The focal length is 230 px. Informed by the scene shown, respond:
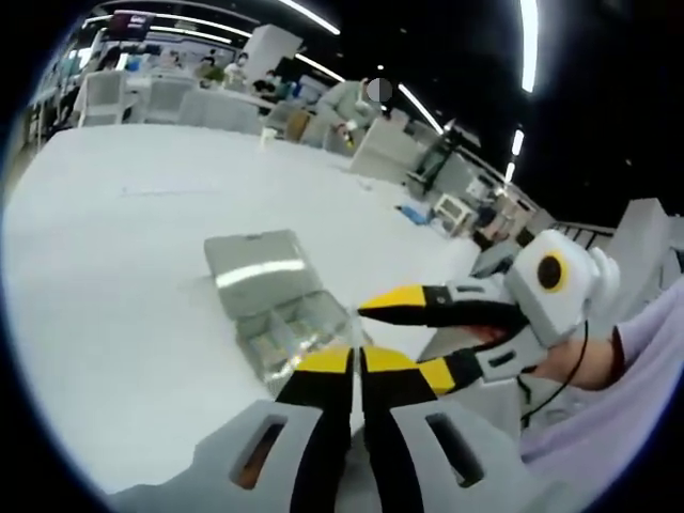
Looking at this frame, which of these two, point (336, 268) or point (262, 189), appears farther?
point (262, 189)

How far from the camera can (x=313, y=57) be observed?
3.916 metres

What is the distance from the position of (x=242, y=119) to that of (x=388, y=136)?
85.0 centimetres

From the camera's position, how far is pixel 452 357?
117 mm

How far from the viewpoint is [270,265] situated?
330 mm

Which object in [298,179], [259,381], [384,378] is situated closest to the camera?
[384,378]

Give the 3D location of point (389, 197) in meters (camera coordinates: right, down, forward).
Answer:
(0.220, -0.297, 1.275)

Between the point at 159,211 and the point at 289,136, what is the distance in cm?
300.7

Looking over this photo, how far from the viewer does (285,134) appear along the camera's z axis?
9.279ft

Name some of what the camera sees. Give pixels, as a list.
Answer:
- clear plastic compartment box (281, 312)
- white worktop (128, 266)

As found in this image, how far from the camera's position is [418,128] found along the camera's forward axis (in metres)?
4.859

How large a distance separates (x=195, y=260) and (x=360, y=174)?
1.175 meters

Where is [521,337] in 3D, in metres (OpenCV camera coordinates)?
(0.122, 0.063, 0.120)

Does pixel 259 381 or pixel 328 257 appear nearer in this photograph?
pixel 259 381

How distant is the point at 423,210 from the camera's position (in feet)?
4.771

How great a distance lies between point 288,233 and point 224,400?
0.927 ft

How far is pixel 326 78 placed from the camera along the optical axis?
425.6 centimetres

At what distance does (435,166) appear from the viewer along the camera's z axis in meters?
2.046
